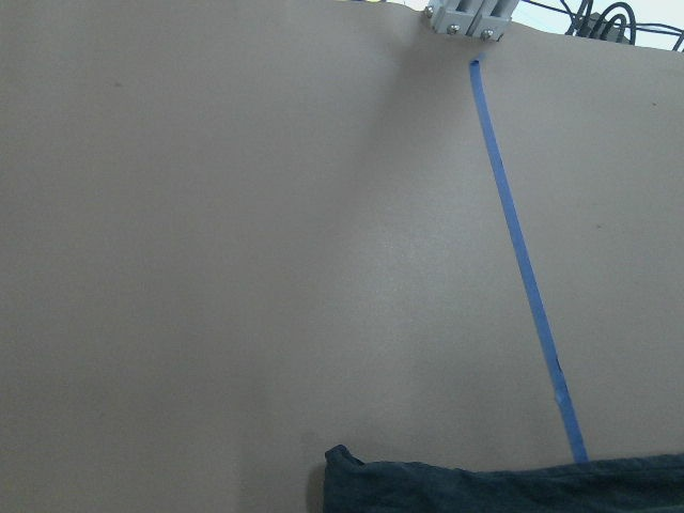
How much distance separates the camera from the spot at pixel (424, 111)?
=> About 0.394m.
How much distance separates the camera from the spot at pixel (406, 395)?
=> About 0.289m.
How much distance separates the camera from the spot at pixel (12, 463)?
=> About 0.233m.
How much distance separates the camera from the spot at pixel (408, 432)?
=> About 0.281m.
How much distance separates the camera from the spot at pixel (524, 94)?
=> About 0.429m.
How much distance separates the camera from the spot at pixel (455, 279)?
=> About 0.332m.
